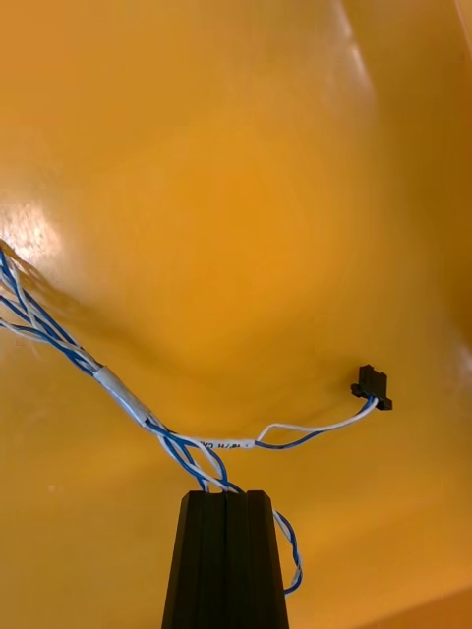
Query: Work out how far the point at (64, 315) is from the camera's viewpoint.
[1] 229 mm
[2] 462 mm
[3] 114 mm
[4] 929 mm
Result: [3]
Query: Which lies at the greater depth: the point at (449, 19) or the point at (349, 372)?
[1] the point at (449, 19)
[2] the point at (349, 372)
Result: [2]
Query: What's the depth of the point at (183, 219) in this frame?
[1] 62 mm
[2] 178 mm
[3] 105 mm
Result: [3]
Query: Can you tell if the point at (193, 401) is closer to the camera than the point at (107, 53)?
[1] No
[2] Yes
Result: [1]
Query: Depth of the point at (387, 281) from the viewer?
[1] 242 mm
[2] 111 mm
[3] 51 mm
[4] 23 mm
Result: [2]
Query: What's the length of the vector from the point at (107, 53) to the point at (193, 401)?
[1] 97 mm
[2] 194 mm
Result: [1]
